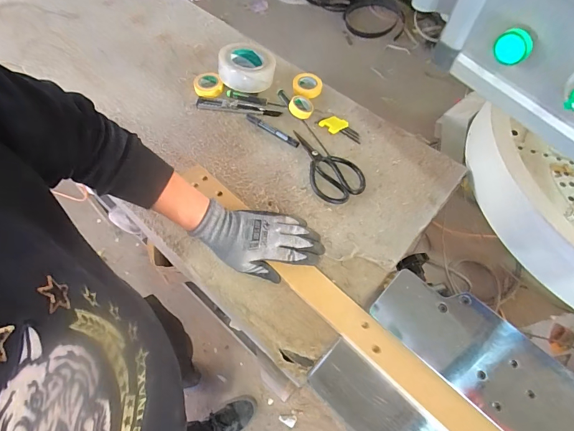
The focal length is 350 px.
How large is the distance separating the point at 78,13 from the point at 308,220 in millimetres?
835

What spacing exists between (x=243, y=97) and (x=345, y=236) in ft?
1.254

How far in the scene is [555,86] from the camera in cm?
29.3

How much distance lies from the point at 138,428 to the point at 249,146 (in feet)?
1.678

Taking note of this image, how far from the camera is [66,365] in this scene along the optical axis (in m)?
0.245

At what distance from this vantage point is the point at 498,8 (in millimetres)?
299

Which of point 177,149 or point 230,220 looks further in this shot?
point 177,149

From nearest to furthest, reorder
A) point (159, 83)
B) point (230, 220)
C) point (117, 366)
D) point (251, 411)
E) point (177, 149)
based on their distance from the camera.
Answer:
1. point (117, 366)
2. point (230, 220)
3. point (177, 149)
4. point (159, 83)
5. point (251, 411)

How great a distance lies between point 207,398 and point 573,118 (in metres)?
1.384

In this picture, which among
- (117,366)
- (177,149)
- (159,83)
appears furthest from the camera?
(159,83)

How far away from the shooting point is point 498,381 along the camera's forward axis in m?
0.733

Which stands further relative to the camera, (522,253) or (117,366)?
(522,253)

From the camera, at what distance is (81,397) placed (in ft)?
0.845

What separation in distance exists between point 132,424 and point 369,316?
33.7 cm

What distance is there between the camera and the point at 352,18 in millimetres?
2253

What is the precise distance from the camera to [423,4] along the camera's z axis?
1.209 ft

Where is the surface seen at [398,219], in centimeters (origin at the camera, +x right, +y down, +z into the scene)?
(20.2, 0.7, 62.6)

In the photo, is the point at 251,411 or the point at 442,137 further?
the point at 251,411

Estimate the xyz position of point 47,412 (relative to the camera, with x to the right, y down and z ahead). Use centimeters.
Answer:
(-15.6, 12.8, 22.6)

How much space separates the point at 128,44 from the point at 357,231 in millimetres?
728

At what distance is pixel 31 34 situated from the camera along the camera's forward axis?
852 mm

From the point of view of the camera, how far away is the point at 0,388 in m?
0.194

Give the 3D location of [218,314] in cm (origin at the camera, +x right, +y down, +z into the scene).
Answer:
(-22.2, 32.4, 113.1)
